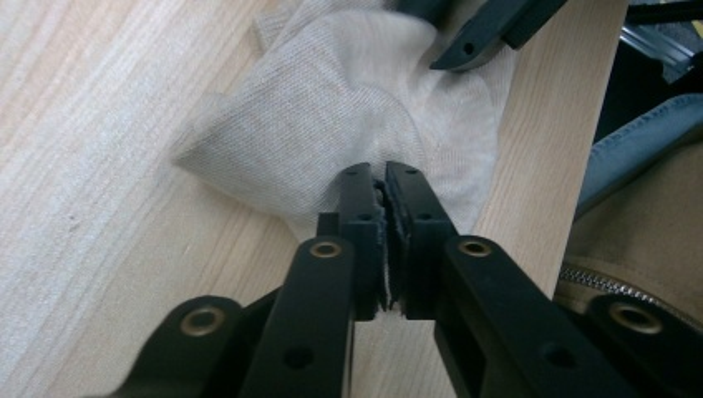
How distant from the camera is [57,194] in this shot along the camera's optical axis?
0.334 feet

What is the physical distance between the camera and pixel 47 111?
0.105 meters

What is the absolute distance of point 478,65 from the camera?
0.109 m

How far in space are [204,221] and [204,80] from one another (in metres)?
0.046

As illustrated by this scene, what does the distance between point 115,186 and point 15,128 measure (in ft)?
0.103

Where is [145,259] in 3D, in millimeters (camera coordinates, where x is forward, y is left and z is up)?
(104, 60, -18)

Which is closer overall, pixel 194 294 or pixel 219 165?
pixel 219 165

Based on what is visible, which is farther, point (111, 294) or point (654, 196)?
point (654, 196)

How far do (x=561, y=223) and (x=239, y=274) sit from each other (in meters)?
0.119

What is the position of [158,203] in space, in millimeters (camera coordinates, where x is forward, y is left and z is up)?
(107, 58, -1)

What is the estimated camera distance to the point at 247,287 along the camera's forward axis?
0.358 ft

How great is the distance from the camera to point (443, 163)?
0.365 feet

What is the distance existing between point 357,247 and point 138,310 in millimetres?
70

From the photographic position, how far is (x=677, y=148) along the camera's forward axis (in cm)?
22.0

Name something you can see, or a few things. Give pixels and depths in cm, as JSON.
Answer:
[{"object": "cloth", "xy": [332, 106], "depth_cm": 8.9}]

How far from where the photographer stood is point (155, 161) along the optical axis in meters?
0.109

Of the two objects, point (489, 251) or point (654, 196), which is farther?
point (654, 196)

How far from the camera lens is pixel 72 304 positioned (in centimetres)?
9.8
